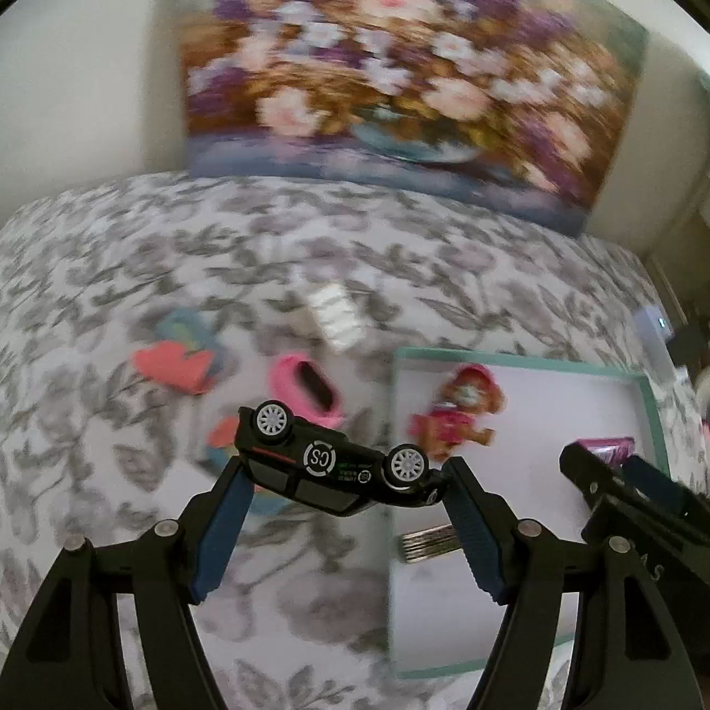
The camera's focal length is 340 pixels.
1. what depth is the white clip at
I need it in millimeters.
245
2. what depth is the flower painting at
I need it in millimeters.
297
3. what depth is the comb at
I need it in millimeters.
192
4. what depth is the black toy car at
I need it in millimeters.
93
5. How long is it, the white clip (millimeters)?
52
